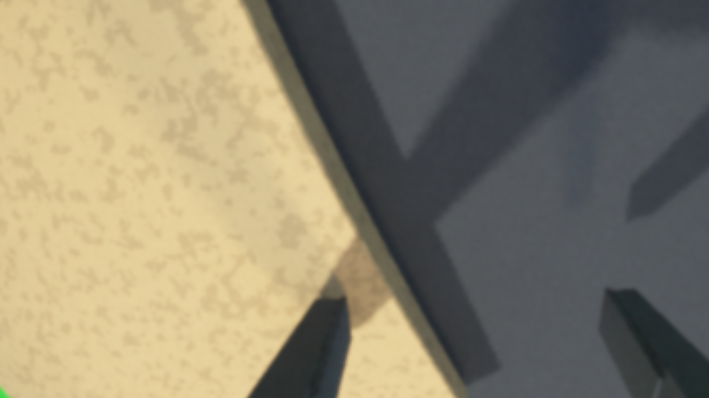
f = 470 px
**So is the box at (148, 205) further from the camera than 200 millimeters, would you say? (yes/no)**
no

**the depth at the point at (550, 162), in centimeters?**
roughly 12.4 centimeters

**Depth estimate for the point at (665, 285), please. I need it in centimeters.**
roughly 14.6 centimeters

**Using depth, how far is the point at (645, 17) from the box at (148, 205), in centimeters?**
roughly 13.9 centimeters

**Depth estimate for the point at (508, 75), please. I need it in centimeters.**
roughly 11.4 centimeters

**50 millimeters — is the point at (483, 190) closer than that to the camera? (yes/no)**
no

